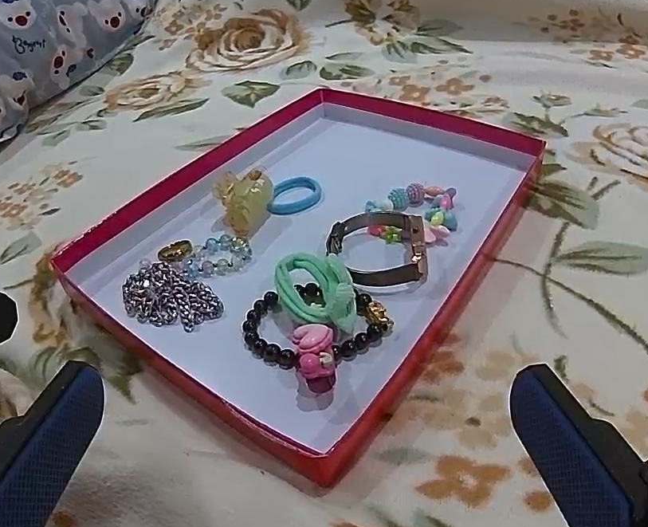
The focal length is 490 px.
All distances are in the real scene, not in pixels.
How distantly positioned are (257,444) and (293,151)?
26.6 cm

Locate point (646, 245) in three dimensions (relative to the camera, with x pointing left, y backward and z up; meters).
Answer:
(-0.207, -0.266, 0.007)

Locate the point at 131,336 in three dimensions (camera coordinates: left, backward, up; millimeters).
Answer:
(94, -225, -37)

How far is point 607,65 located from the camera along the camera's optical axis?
1.512ft

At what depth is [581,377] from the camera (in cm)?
20.2

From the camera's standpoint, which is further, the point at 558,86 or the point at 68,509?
the point at 558,86

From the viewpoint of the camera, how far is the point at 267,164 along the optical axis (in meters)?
0.39

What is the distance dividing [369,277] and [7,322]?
0.18m

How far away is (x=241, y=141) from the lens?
37.7 centimetres

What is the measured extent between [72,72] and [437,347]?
2.331ft

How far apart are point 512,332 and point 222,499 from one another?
6.17 inches

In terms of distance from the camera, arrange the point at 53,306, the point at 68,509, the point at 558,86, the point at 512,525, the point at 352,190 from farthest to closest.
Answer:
the point at 558,86 > the point at 352,190 > the point at 53,306 > the point at 68,509 > the point at 512,525

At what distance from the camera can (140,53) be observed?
697 millimetres

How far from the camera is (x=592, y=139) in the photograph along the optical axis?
367 millimetres

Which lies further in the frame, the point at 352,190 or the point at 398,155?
the point at 398,155

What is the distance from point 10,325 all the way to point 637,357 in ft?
0.92

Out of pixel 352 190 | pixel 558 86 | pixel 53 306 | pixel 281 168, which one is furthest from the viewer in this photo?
pixel 558 86

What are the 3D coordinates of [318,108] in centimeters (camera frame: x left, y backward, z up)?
(0.5, -43.8, 14.2)

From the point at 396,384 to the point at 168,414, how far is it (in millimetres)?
105

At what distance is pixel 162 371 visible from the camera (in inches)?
8.82

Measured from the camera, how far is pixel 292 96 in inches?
20.76

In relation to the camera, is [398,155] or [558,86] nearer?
[398,155]

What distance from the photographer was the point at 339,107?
43.0cm
